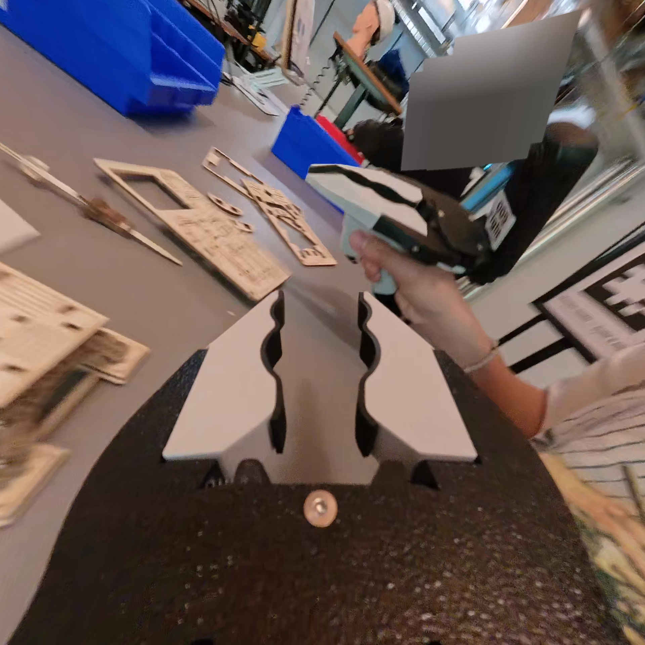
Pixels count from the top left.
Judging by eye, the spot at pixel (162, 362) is 15.9 cm from the camera.
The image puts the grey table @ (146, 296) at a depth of 18.0 cm.
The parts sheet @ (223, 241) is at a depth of 25.8 cm.
